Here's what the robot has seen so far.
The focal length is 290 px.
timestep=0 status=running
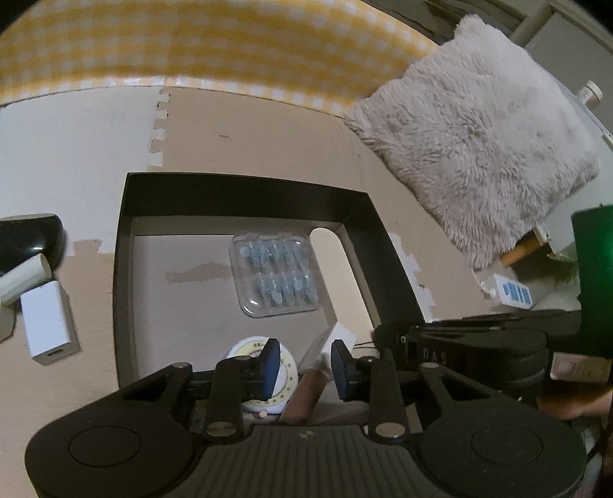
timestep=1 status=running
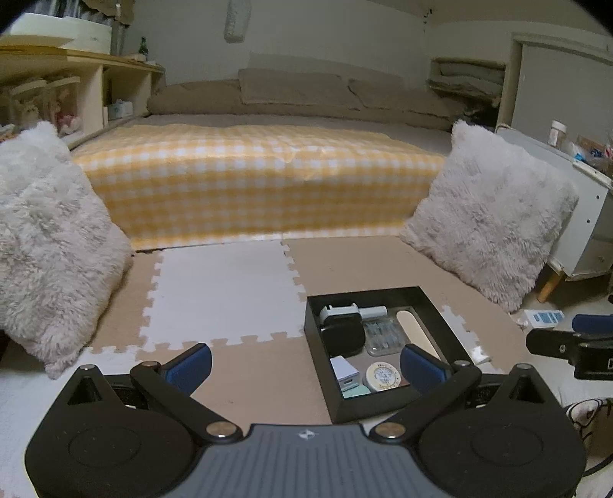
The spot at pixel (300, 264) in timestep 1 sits 60.9 centimetres from the camera.
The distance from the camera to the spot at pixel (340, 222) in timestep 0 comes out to 27.6 centimetres.
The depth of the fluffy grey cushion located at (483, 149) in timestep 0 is 33.0 centimetres.
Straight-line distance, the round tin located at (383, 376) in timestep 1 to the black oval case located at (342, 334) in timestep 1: 8.8 centimetres.
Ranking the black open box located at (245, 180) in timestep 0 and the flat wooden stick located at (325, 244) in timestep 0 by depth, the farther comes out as the flat wooden stick.
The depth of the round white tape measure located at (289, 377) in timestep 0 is 19.0 centimetres.
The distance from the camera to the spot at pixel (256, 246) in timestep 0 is 23.5 centimetres.
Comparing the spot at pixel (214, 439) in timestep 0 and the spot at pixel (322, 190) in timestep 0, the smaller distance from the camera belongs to the spot at pixel (214, 439) in timestep 0.
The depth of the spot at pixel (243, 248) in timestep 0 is 24.0 centimetres.
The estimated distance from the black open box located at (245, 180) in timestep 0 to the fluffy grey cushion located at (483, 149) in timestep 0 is 35.3 centimetres.
